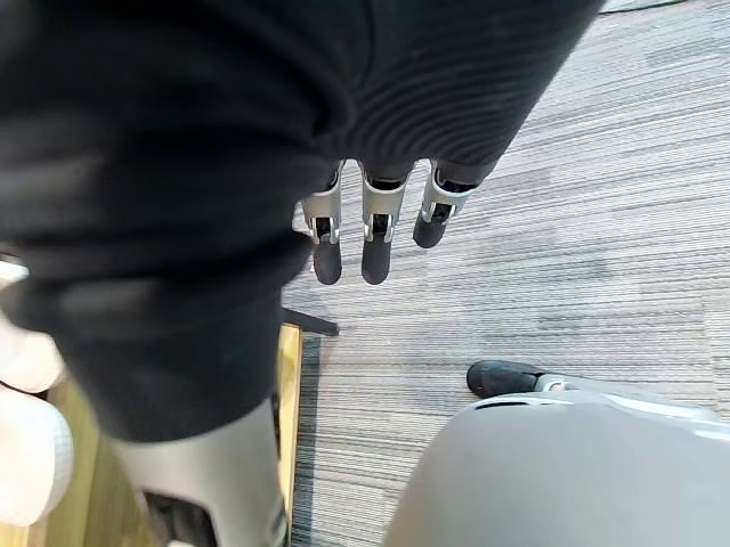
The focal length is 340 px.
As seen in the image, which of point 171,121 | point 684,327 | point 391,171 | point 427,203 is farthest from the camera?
point 684,327

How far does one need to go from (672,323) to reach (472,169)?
526 mm

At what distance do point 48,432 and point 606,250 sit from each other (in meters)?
0.669

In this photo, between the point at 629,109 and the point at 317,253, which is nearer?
the point at 317,253

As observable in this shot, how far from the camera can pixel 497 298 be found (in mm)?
561

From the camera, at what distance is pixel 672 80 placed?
0.510 m

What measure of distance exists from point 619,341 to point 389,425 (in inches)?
14.59

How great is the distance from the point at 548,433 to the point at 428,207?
11.0 centimetres

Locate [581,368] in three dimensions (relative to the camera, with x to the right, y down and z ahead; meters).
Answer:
(0.323, 0.116, 0.491)

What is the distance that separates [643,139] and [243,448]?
2.260ft

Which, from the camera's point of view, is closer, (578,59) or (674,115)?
(674,115)

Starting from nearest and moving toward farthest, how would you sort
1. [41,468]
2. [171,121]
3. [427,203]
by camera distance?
[171,121]
[427,203]
[41,468]

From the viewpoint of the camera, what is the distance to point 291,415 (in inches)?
23.00

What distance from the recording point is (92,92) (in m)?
0.035

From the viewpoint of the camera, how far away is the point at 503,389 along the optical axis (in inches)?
19.97

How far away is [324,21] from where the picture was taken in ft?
0.134

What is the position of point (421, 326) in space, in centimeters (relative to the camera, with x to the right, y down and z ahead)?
(11.7, 6.9, 60.8)

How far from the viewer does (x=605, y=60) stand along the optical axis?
0.560 metres

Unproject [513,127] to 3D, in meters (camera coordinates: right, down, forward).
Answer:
(0.038, -0.039, 0.082)

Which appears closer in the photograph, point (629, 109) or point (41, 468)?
point (41, 468)

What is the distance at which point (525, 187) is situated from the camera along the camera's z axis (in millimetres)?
576

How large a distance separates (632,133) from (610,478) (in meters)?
0.603

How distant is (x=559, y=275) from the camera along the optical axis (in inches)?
20.75
